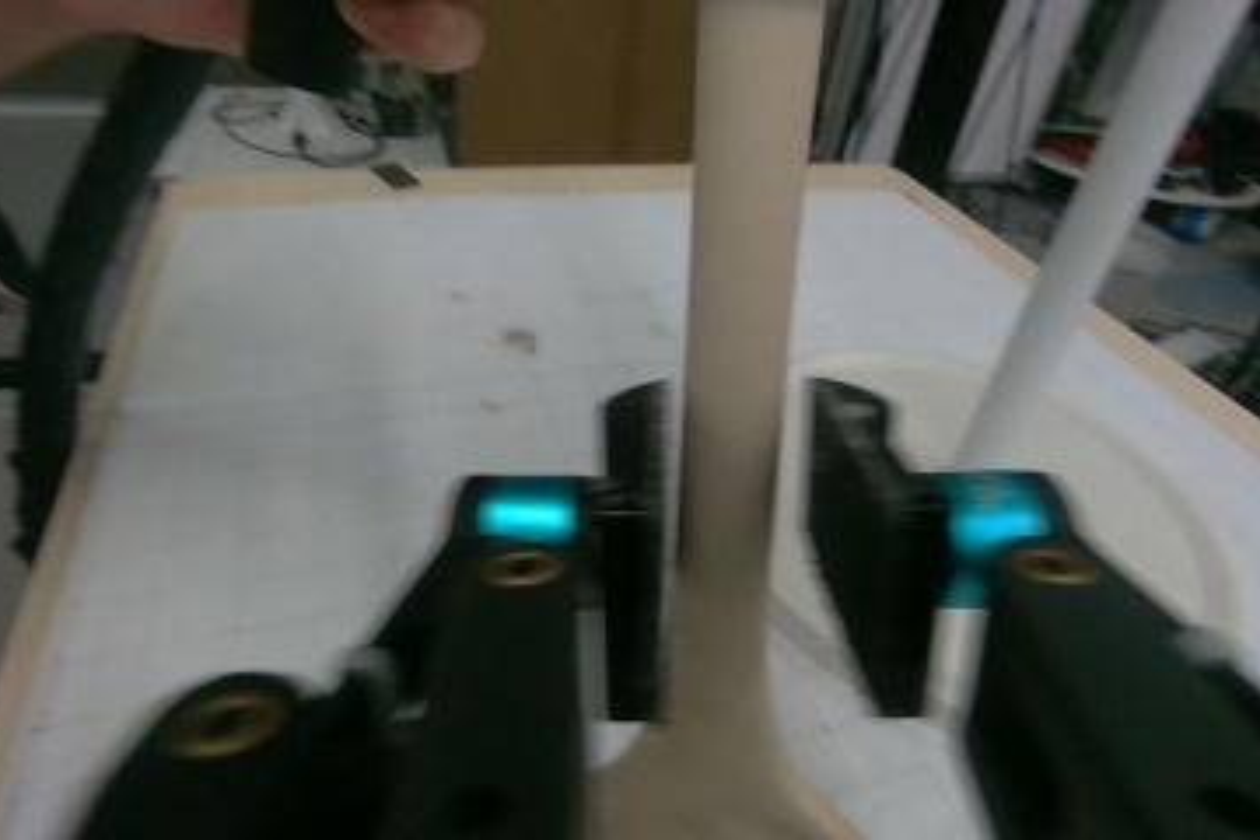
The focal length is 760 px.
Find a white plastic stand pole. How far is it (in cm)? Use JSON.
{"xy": [1160, 89], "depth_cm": 21.0}
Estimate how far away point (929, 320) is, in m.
0.446
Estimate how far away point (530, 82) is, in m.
1.599
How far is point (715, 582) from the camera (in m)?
0.094
